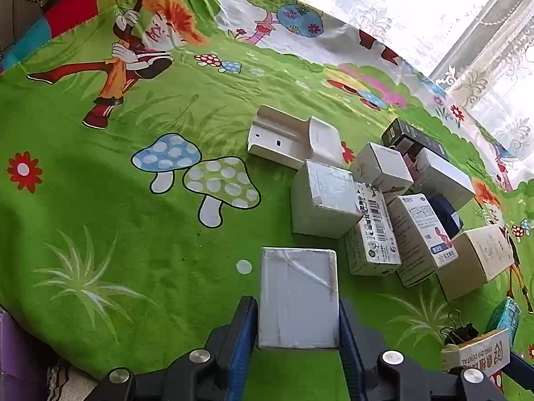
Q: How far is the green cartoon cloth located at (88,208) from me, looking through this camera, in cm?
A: 14.2cm
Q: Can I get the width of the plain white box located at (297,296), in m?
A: 0.032m
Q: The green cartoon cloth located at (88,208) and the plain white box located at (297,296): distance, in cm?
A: 14.4cm
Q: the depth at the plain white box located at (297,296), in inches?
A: 4.3in
